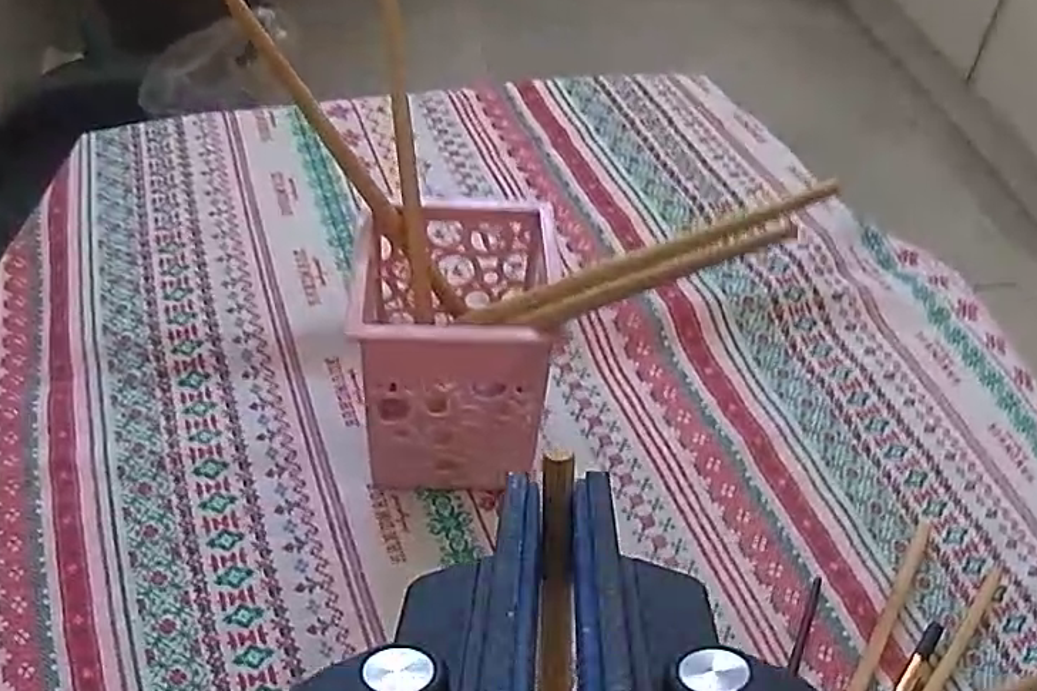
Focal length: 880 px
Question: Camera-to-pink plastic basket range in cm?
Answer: Approximately 33.0 cm.

